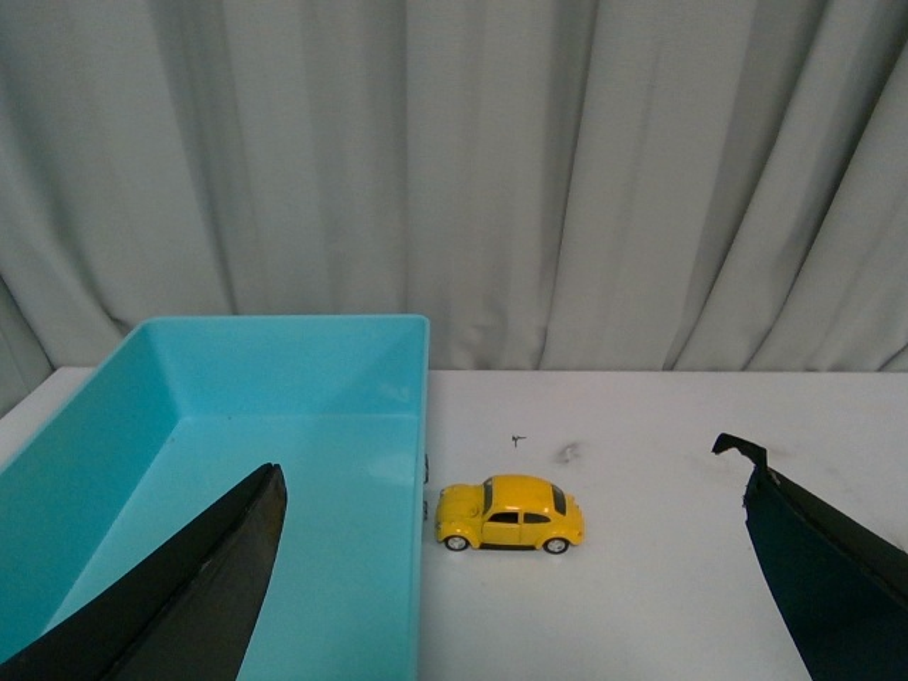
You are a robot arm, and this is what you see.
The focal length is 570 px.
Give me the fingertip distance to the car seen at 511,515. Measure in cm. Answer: 29.7 cm
